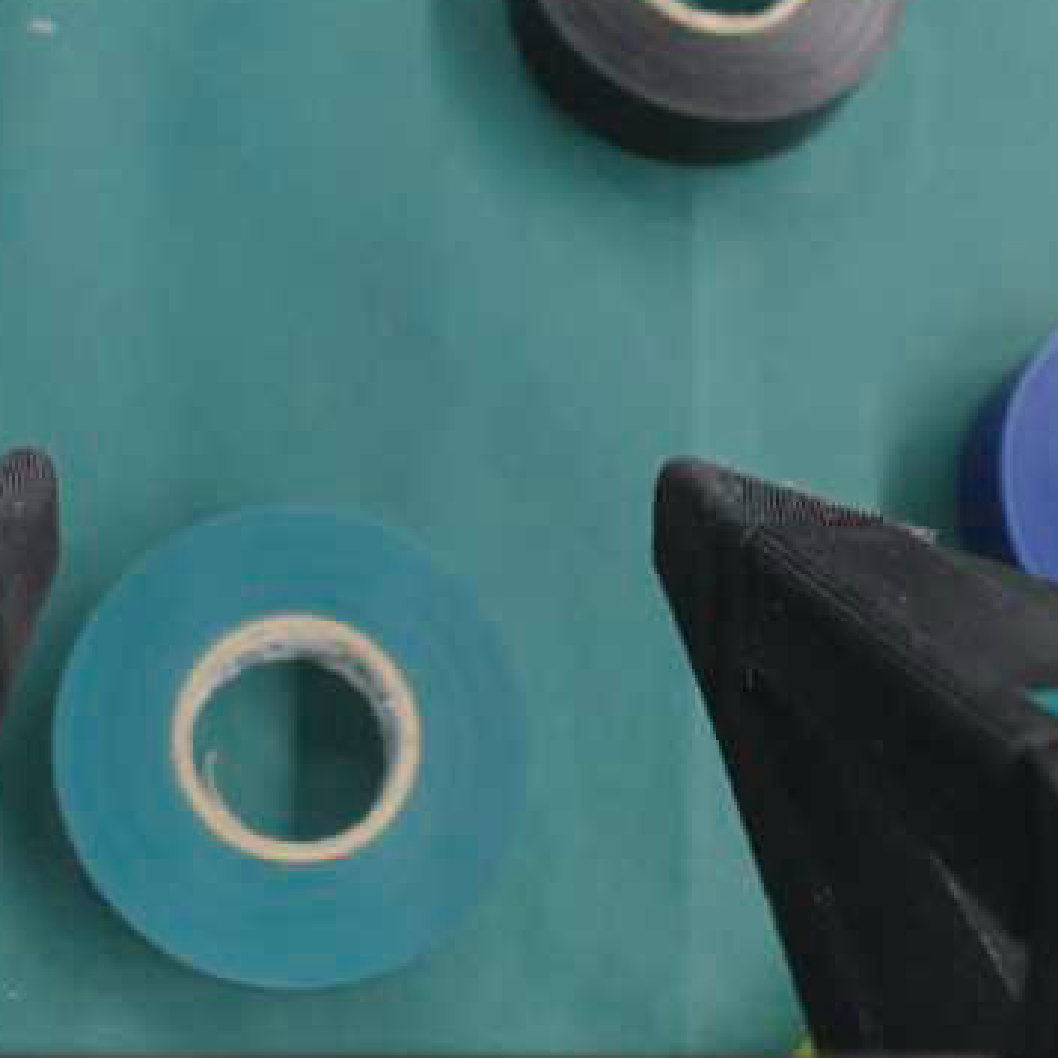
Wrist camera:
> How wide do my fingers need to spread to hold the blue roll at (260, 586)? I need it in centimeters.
7.0 centimetres.
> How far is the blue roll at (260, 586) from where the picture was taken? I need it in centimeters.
29.1 centimetres.
